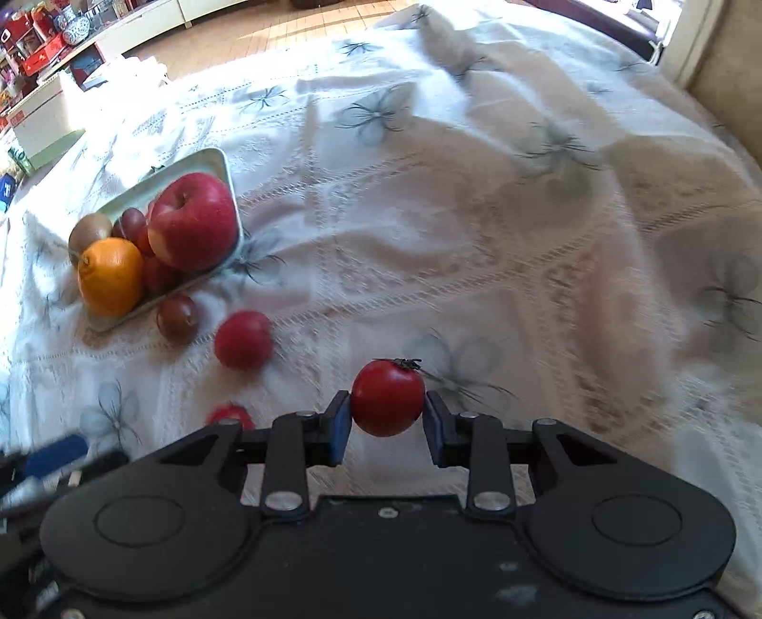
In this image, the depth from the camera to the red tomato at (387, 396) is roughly 129 mm.
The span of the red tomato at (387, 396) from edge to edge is 28 mm.
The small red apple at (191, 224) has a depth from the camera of 215 mm.
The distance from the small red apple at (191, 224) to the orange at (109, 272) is 92 mm.
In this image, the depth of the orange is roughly 219 mm.
